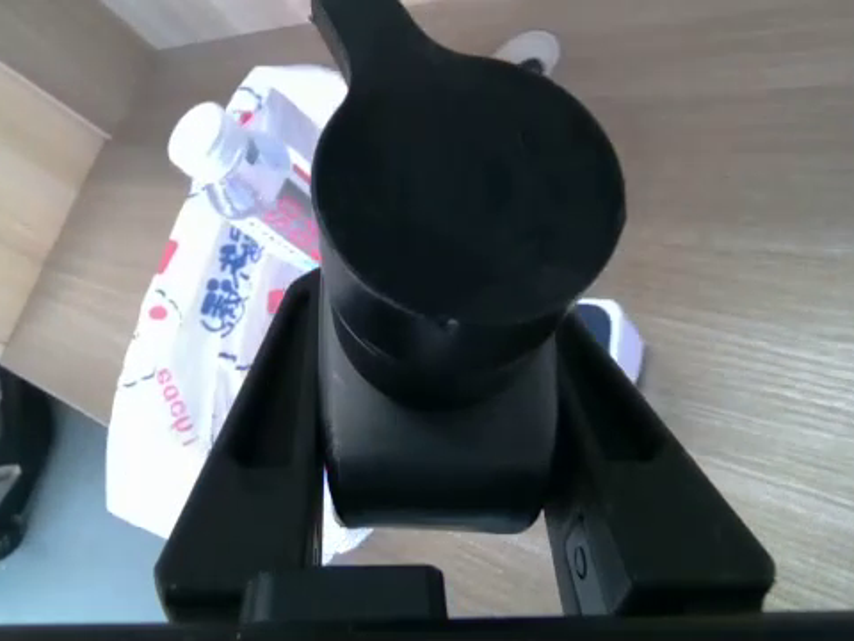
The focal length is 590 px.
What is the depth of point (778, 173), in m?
0.340
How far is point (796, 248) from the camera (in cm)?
32.0
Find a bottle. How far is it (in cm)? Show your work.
Pixel: (235, 162)
Edge pixels: (229, 220), (282, 142)
Span in the image = √((282 - 229)² + (220 - 142)²) = 94 px
True span ≈ 5.4 cm
Depth = focal length × true span / span in the image = 590 × 5.4 / 94 = 33.9 cm
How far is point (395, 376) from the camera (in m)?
0.075
